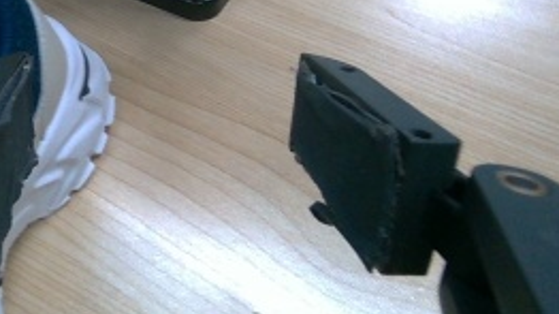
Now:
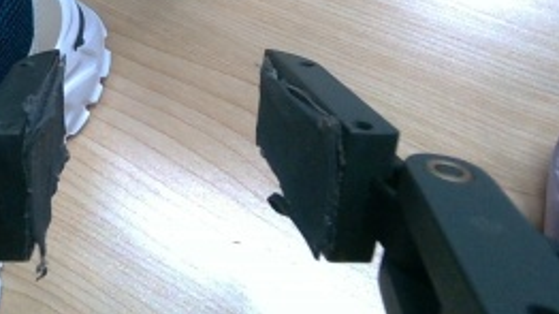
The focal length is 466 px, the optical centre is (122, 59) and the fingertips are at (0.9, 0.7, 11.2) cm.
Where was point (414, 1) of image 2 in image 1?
[424, 45]
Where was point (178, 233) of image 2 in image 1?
[192, 302]
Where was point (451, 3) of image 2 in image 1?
[460, 48]
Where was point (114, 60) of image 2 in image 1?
[118, 106]
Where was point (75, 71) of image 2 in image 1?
[81, 122]
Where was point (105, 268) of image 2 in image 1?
out of view
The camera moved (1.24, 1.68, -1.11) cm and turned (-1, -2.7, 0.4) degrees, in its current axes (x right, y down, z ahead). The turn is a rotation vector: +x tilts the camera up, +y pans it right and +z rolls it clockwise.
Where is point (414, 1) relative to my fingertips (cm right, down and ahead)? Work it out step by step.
Match in image 1: (424, 45)
Lens distortion: small
With the camera's turn undone = (424, 45) rotated by (1, 2.7, -0.4) degrees = (456, 34)
Disparity in x = 456 - 414 = 42 px
Pixels from centre = 456 - 122 = 334 px
Depth = (focal length * move right - pixels from centre * move ahead) / disparity = (466 * 1.24 - 334 * (-1.11)) / 42 = (577.84 - (-370.74)) / 42 = 948.58 / 42 = 22.6 cm
Right of the camera = (x - centre x) * depth / focal length = (414 - 122) * 22.6 / 466 = 14.2 cm
Down from the camera = (y - centre y) * depth / focal length = (1 - 59) * 22.6 / 466 = -2.8 cm
From the fingertips = (right, down, depth) - fingertips = (14.2, -2.8, 22.6) - (0.9, 0.7, 11.2) = (13.3, -3.5, 11.4) cm
Between the fingers? no
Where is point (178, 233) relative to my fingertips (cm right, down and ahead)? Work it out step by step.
Match in image 1: (192, 302)
Lens distortion: small
With the camera's turn undone = (192, 302) rotated by (1, 2.7, -0.4) degrees = (216, 293)
Disparity in y = 293 - 233 = 60 px
Pixels from centre = 293 - 59 = 234 px
Depth = (focal length * move down - pixels from centre * move ahead) / disparity = (466 * 1.68 - 234 * (-1.11)) / 60 = (782.88 - (-259.74)) / 60 = 1042.62 / 60 = 17.4 cm
Right of the camera = (x - centre x) * depth / focal length = (178 - 122) * 17.4 / 466 = 2.1 cm
Down from the camera = (y - centre y) * depth / focal length = (233 - 59) * 17.4 / 466 = 6.5 cm
From the fingertips = (right, down, depth) - fingertips = (2.1, 6.5, 17.4) - (0.9, 0.7, 11.2) = (1.2, 5.8, 6.2) cm
Between the fingers? no
